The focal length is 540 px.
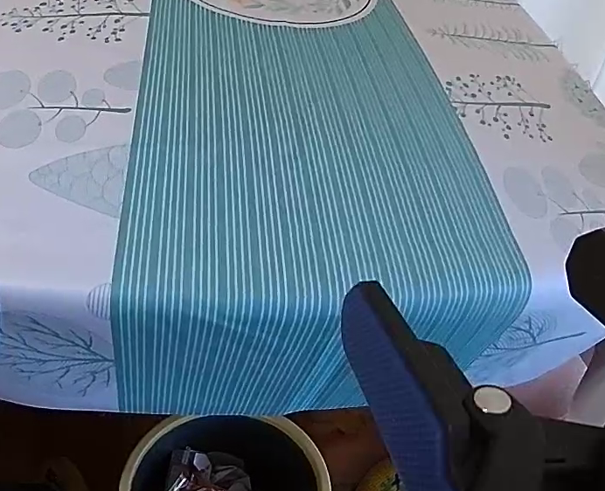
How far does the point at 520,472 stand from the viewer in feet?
0.246

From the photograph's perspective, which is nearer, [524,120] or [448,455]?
[448,455]

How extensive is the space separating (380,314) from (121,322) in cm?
17.7

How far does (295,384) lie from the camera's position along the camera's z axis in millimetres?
330

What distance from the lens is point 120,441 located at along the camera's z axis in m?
0.805

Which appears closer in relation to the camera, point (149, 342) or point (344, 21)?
point (149, 342)

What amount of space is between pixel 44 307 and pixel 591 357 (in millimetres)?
486

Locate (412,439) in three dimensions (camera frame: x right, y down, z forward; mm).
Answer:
(21, 34, 90)

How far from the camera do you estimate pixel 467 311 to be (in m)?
0.292

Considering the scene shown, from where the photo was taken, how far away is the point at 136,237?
0.864 ft

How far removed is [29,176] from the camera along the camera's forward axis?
271 millimetres

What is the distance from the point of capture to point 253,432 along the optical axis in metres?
0.679

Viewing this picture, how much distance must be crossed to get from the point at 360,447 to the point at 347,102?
70.3cm

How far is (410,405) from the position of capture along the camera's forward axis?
0.303 feet

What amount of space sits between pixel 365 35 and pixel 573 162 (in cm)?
20.5

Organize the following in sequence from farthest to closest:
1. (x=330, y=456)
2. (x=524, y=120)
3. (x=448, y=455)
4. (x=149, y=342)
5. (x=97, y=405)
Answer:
(x=330, y=456), (x=524, y=120), (x=97, y=405), (x=149, y=342), (x=448, y=455)

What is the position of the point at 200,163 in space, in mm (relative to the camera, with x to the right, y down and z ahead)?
(-58, -47, 303)
